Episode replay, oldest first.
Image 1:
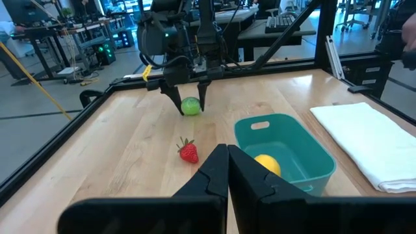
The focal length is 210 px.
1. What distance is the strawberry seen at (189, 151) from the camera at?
about 36.7 centimeters
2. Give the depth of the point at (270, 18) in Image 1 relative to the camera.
about 123.1 centimeters
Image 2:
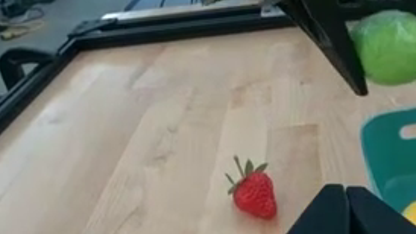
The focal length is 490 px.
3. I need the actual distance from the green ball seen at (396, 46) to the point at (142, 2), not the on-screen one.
about 372.5 centimeters
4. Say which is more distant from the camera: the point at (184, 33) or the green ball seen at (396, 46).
the point at (184, 33)
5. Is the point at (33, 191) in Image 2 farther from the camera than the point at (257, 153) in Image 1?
yes
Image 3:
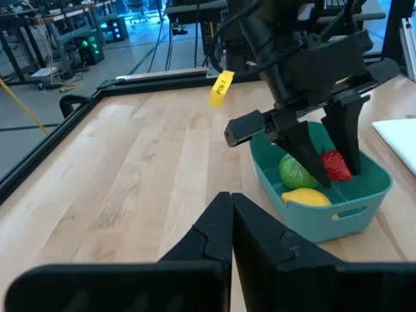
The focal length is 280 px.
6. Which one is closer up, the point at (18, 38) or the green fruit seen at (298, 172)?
the green fruit seen at (298, 172)
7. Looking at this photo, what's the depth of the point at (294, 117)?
about 26.8 centimeters
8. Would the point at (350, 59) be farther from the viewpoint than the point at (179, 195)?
no
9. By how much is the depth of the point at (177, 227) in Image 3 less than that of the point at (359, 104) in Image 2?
16.3 centimeters
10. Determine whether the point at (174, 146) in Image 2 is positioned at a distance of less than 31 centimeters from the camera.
no
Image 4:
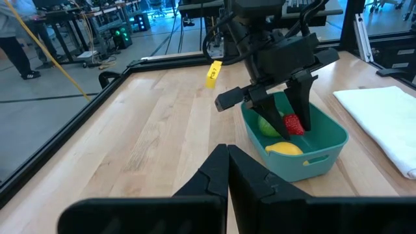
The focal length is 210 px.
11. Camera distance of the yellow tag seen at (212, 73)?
about 26.6 centimeters
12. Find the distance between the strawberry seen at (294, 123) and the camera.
about 30.5 centimeters
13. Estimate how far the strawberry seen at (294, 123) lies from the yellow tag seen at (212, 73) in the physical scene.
about 14.0 centimeters
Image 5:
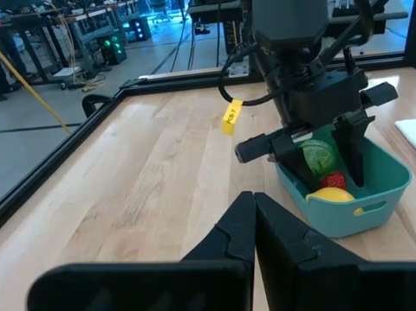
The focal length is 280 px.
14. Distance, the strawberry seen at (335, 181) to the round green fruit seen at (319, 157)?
about 3.1 centimeters
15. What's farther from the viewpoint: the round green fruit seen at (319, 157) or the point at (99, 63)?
the point at (99, 63)
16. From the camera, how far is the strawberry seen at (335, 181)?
about 30.4 centimeters
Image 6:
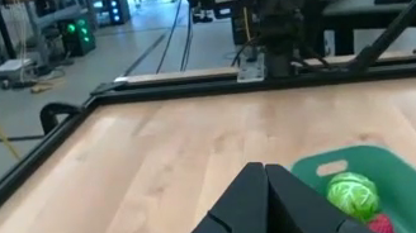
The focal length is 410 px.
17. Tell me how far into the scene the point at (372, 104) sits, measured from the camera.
about 64.4 centimeters
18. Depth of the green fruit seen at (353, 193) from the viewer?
about 36.7 centimeters
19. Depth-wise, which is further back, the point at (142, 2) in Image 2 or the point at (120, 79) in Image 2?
the point at (142, 2) in Image 2
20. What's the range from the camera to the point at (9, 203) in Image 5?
about 41.0 centimeters
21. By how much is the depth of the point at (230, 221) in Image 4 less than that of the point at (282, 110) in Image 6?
42.9 centimeters
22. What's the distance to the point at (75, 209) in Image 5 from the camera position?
about 39.4 centimeters
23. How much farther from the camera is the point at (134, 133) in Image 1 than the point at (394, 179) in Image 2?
11.8 centimeters
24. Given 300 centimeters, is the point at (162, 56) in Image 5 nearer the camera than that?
no
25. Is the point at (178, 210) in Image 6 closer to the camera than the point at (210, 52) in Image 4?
yes
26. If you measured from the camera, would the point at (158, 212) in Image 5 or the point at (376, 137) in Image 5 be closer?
the point at (158, 212) in Image 5
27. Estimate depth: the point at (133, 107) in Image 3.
about 65.9 centimeters
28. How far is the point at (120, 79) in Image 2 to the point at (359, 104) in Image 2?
about 32.0 centimeters
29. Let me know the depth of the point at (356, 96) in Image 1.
about 52.1 centimeters
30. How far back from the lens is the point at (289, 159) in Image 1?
about 34.5 centimeters
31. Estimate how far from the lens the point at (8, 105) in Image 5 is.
about 387.4 centimeters
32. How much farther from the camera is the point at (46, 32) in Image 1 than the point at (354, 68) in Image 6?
276.0 centimeters
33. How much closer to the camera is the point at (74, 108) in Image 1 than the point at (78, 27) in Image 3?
161.7 centimeters
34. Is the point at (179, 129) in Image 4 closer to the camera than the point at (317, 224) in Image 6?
no
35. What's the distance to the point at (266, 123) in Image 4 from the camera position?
about 33.4 centimeters
